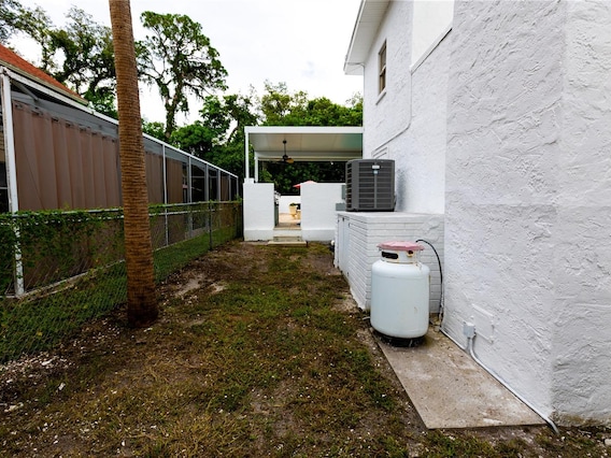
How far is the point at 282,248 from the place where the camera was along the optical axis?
878cm

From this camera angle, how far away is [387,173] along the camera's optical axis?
5389 mm

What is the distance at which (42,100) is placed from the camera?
3913mm

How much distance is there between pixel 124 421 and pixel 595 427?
9.80 ft

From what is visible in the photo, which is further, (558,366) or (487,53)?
(487,53)

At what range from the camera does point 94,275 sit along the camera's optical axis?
369 centimetres

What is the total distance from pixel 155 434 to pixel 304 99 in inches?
1072

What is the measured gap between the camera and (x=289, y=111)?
26.0m

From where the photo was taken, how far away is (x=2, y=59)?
921 cm

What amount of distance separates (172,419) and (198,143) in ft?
46.9

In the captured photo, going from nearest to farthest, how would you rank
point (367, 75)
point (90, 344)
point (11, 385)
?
point (11, 385), point (90, 344), point (367, 75)

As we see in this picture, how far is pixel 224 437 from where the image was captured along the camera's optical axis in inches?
74.4

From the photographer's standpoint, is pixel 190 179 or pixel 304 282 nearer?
pixel 304 282

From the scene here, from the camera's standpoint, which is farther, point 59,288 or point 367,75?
point 367,75

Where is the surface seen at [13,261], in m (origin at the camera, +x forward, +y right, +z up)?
(2.77, -2.57, -0.29)

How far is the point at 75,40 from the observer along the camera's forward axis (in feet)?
60.7

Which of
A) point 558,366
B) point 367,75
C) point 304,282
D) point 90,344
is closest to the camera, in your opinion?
point 558,366

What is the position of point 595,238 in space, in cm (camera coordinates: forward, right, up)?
(184, 176, -5)

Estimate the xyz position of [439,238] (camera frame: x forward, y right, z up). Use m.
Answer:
(3.81, 1.67, -0.11)

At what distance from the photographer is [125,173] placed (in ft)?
10.7

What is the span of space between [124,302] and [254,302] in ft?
5.69

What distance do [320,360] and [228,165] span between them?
43.1 ft

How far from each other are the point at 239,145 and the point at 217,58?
9.09 metres
